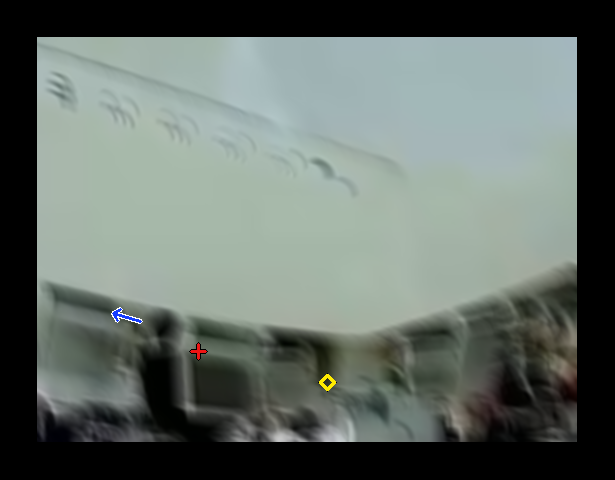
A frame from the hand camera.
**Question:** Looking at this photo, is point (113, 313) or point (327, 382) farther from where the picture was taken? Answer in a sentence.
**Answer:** That would be point (327, 382).

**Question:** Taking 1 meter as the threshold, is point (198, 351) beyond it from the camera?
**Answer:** yep

